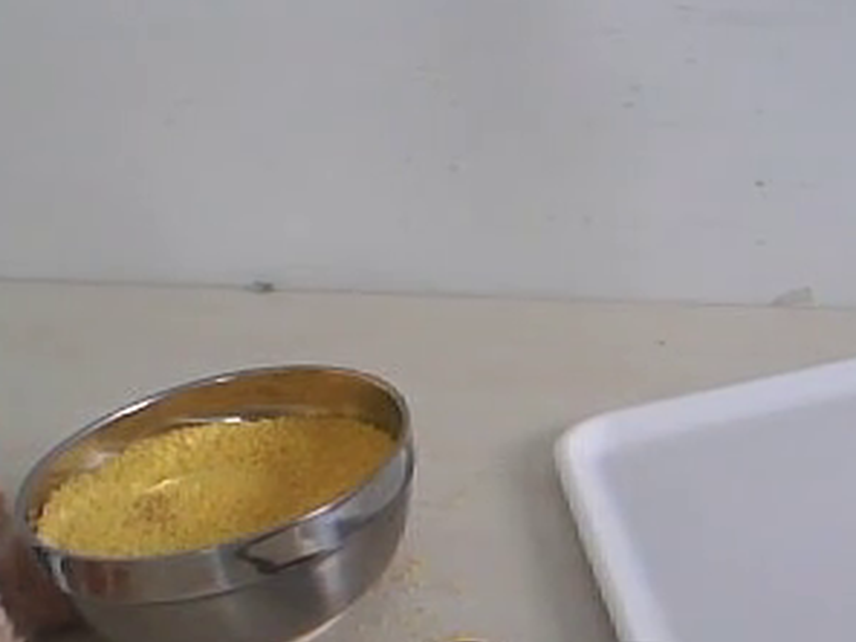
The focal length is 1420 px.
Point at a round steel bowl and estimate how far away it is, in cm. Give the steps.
Location: (241, 600)
Edge pixels: (54, 576), (416, 455)
Apparent size = sqrt((416 - 54)^2 + (576 - 455)^2) = 382 px
Real size ≈ 12.4 cm
Distance from the camera = focal length * real size / apparent size = 1420 * 12.4 / 382 = 46.1 cm
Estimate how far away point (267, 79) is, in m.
0.760
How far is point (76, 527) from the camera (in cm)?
49.1
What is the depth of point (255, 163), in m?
0.793
